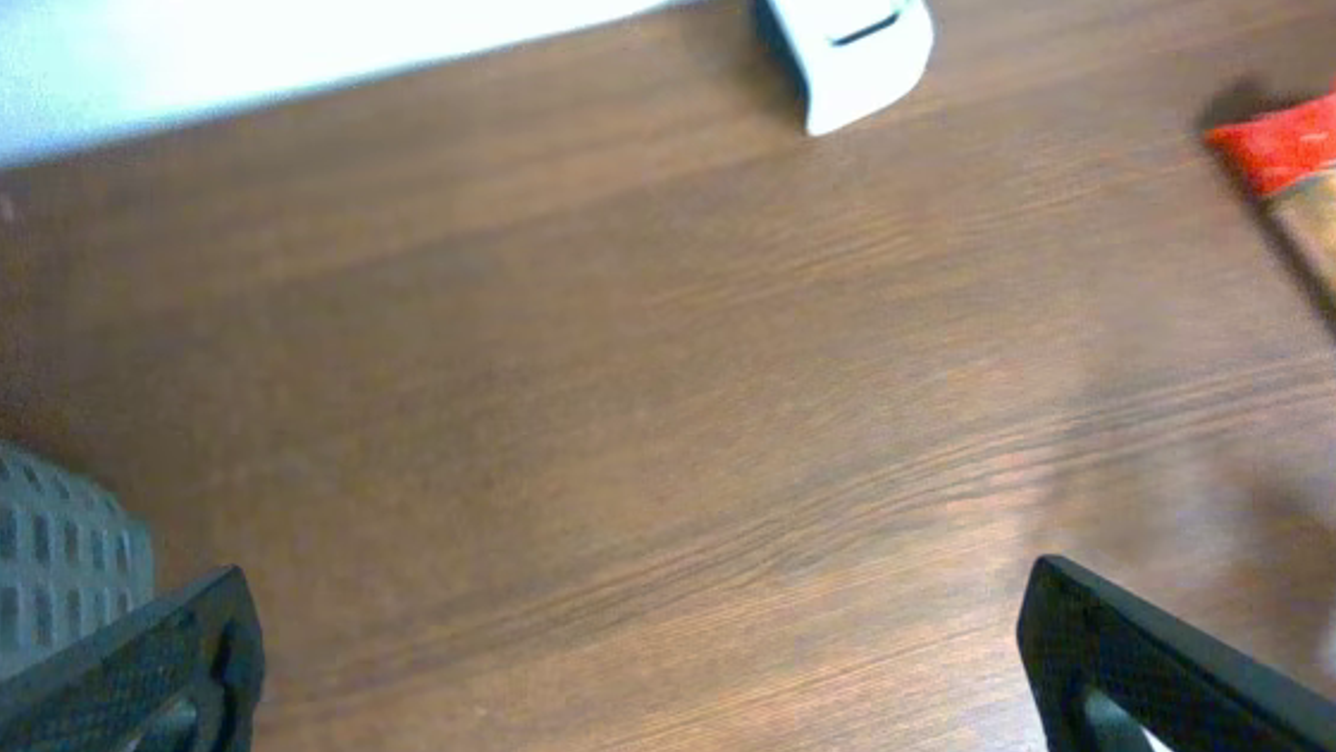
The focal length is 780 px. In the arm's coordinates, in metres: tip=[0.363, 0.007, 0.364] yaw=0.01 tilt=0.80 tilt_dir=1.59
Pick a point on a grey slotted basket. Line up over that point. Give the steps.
Grey slotted basket: pixel (13, 547)
Going straight down, the gripper lands at: (640, 609)
Gap right in the picture ≈ -0.268 m
Gap up in the picture ≈ 0.020 m
Picture right, in the arm's axes = (cos(yaw), sin(yaw)) = (cos(0.01), sin(0.01)) = (1.000, 0.010)
Picture up, in the arm's axes = (-sin(yaw), cos(yaw)) = (-0.010, 1.000)
Move = gap right × picture right + gap up × picture up = -0.268 × (1.000, 0.010) + 0.020 × (-0.010, 1.000) = (-0.268, 0.017) m
Target = tip + move = (0.363, 0.007) + (-0.268, 0.017) = (0.095, 0.024) m
Distance to move = √((-0.268)² + 0.017²) = 0.269 m
Already lined up (within 0.02 m)? 0.269 ≥ 0.02, so no
